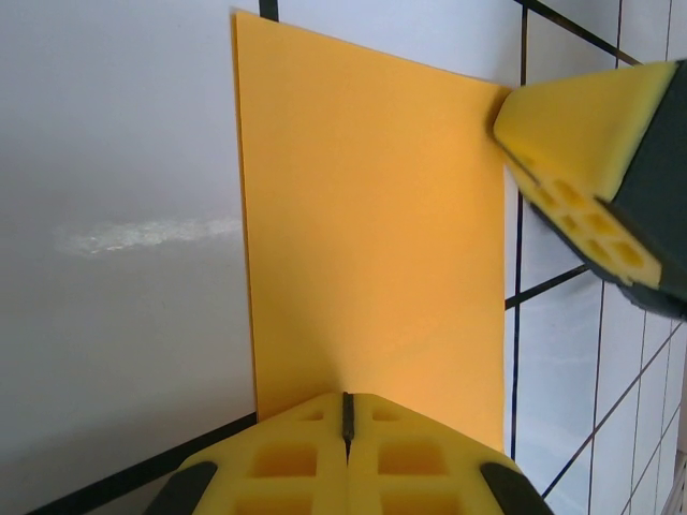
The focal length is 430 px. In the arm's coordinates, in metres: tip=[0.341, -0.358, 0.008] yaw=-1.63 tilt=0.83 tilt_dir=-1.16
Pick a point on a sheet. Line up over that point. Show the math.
Sheet: pixel (376, 236)
Spot straight below the gripper: (337, 409)
Offset right in the picture ≈ 0.012 m
Offset up in the picture ≈ 0.039 m
Picture right, in the arm's axes = (cos(yaw), sin(yaw)) = (cos(-1.63), sin(-1.63)) = (-0.059, -0.998)
Picture up, in the arm's axes = (-sin(yaw), cos(yaw)) = (0.998, -0.059)
Move = offset right × picture right + offset up × picture up = 0.012 × (-0.059, -0.998) + 0.039 × (0.998, -0.059) = (0.038, -0.014) m
Target = tip + move = (0.341, -0.358) + (0.038, -0.014) = (0.379, -0.372) m
Length of the move = √(0.038² + (-0.014)²) = 0.040 m
Lined up to begin with (within 0.02 m)? 0.040 ≥ 0.02, so no
